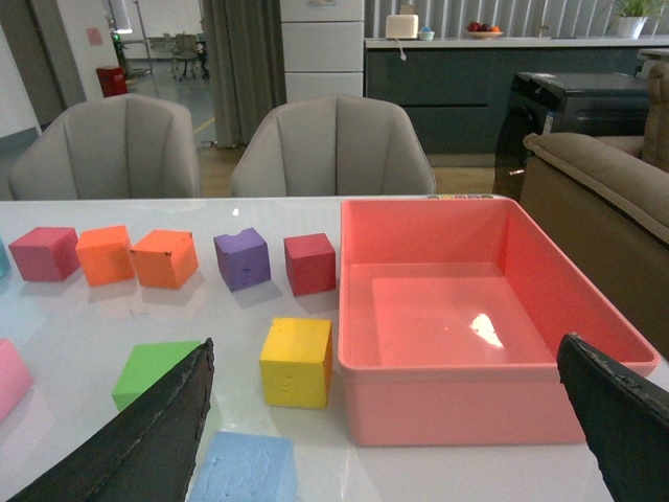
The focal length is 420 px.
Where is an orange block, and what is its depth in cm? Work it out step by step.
Location: (163, 256)
Edge pixels: (132, 259), (197, 259)
Apparent span = 197 − 132 = 65 px
True span ≈ 8.8 cm
Distance = focal length × true span ÷ apparent span = 420 × 8.8 ÷ 65 = 56.9 cm
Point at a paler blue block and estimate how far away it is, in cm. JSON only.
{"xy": [247, 468], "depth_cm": 28.6}
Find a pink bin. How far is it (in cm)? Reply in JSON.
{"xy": [461, 300], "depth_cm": 54.9}
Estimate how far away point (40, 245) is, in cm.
57.7
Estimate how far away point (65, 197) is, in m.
1.082
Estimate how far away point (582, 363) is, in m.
0.090
